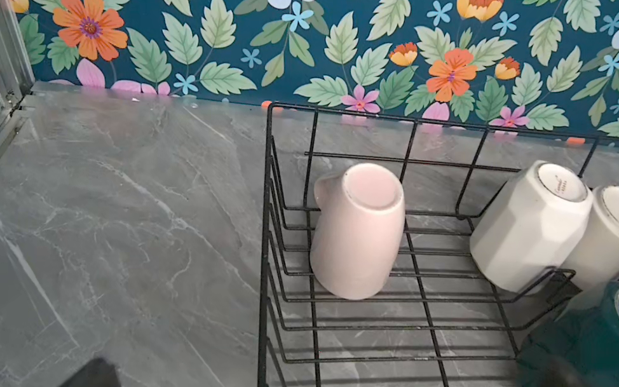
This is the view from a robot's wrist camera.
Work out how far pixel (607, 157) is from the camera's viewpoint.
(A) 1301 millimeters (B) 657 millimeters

B

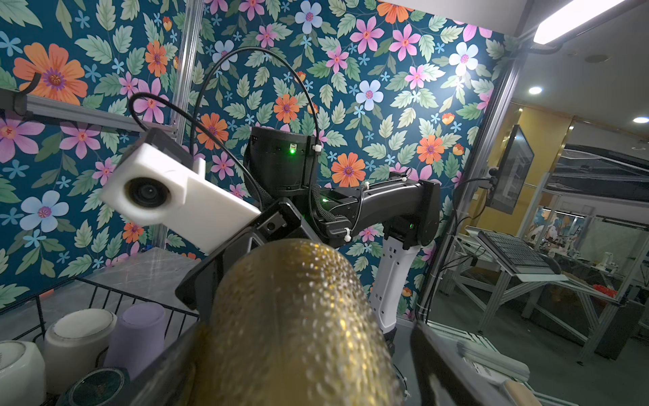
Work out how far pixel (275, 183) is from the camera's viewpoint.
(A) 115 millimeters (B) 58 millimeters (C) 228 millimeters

C

